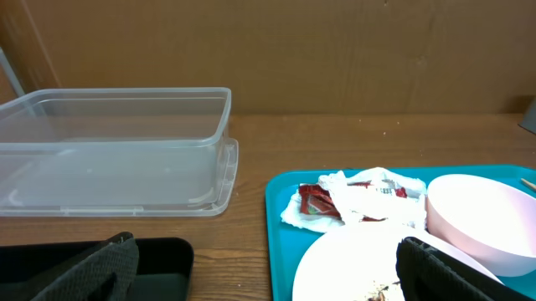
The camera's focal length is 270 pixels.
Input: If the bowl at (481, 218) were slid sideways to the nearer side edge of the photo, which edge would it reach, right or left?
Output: Right
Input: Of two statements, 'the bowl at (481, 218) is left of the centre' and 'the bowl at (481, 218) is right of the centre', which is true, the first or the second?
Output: The second
